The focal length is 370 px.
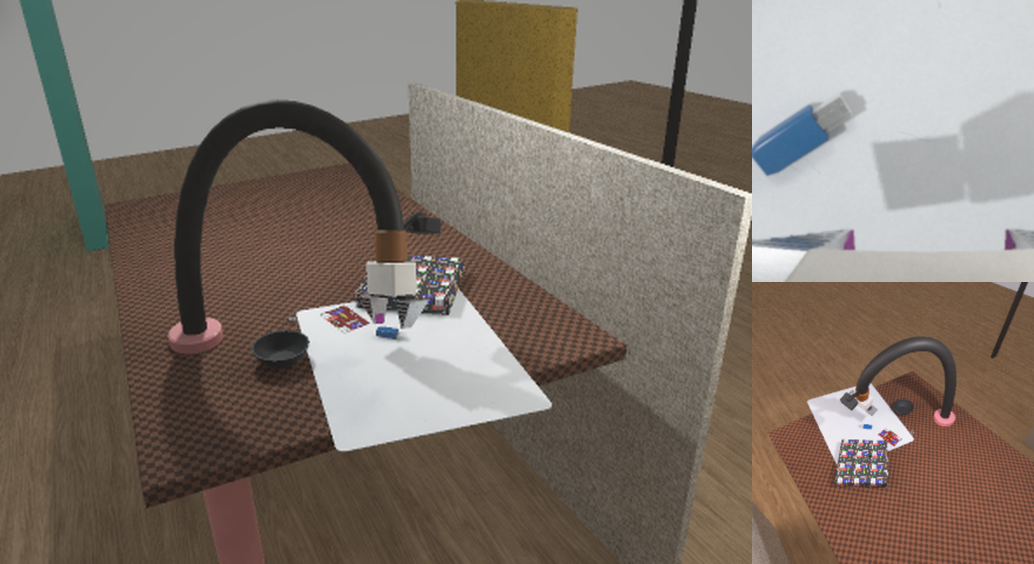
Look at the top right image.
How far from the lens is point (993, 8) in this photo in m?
0.17

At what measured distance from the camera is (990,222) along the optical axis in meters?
0.22

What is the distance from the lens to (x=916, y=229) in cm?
21.2

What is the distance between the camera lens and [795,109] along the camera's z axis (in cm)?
17.2

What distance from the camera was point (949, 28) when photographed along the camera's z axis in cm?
17.0

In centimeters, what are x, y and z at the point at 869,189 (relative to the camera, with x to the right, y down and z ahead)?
(-1.2, 2.6, 19.6)

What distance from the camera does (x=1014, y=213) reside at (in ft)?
0.73

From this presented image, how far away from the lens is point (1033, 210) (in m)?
0.22

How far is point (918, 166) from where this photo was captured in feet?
0.64

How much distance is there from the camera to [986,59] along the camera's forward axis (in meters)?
0.18
